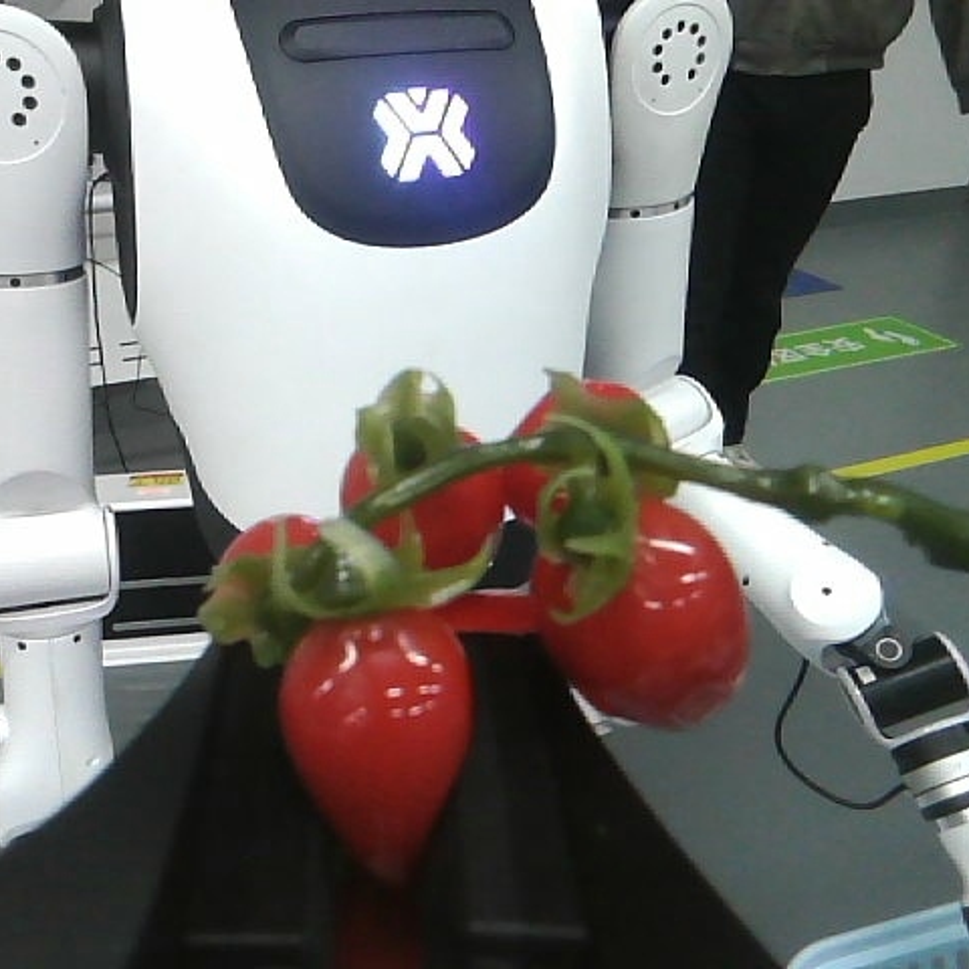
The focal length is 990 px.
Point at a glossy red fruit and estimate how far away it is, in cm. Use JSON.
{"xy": [374, 691], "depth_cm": 8.8}
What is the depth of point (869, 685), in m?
0.681
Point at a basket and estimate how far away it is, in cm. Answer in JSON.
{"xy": [927, 939], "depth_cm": 52.6}
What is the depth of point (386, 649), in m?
0.090
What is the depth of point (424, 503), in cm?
10.2
